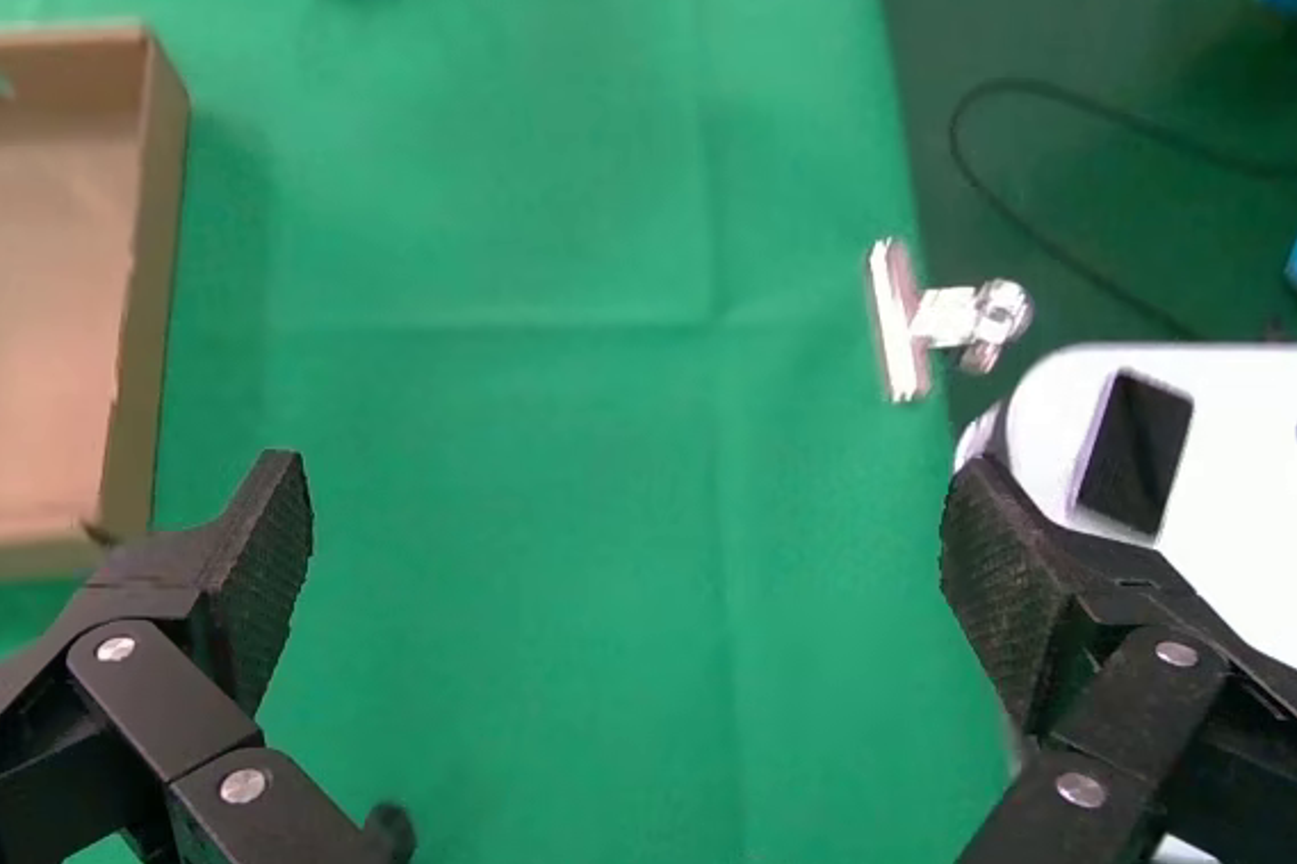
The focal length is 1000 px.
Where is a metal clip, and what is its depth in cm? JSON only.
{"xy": [972, 318], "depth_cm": 43.0}
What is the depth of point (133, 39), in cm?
43.9
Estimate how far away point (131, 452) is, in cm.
40.1
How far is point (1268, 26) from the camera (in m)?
0.523
